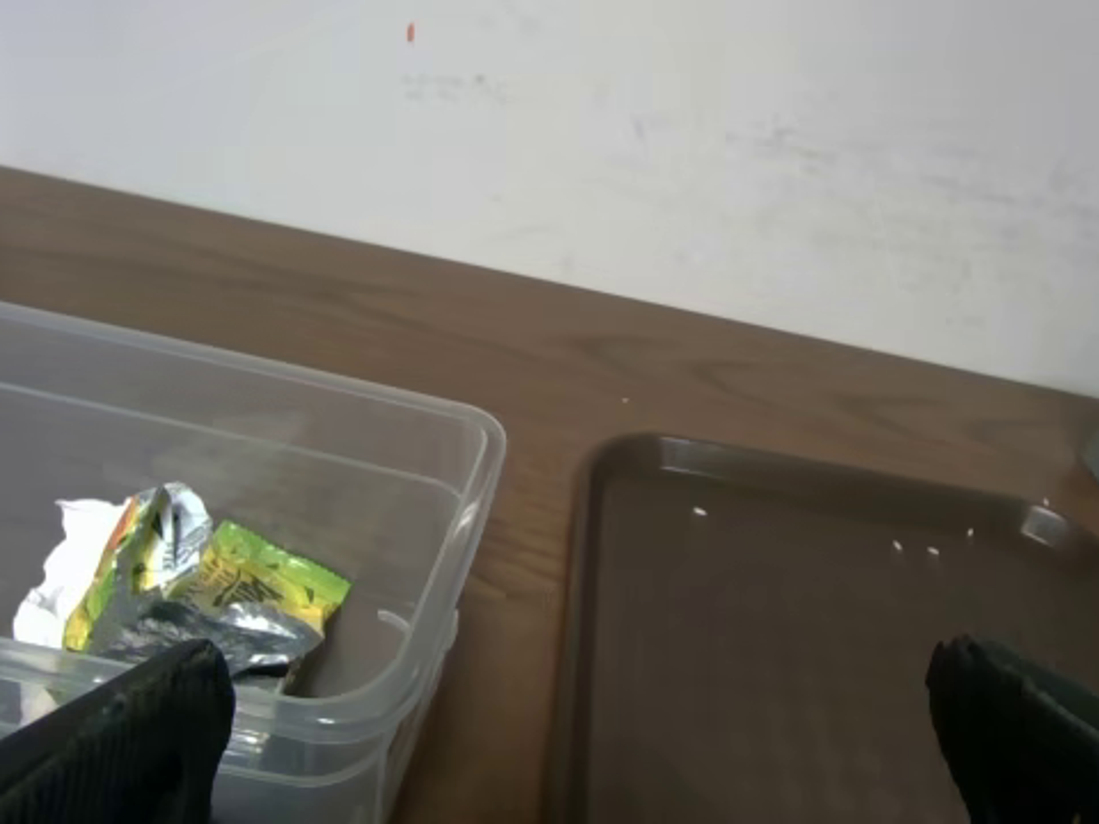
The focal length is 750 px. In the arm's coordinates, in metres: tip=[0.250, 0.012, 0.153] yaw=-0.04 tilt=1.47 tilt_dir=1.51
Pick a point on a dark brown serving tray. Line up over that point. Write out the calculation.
Dark brown serving tray: pixel (758, 621)
Going straight down, the gripper lands: below the picture
Error right in the picture ≈ 0.111 m
Error up in the picture ≈ 0.169 m
Picture right, in the arm's axes = (cos(yaw), sin(yaw)) = (cos(-0.04), sin(-0.04)) = (0.999, -0.040)
Picture up, in the arm's axes = (-sin(yaw), cos(yaw)) = (0.040, 0.999)
Move = error right * picture right + error up * picture up = 0.111 * (0.999, -0.040) + 0.169 * (0.040, 0.999) = (0.118, 0.164) m
New position = tip + move = (0.250, 0.012) + (0.118, 0.164) = (0.368, 0.176) m
Distance to move = sqrt(0.118^2 + 0.164^2) = 0.202 m
Lined up to begin with (within 0.02 m)? 0.202 >= 0.02, so no
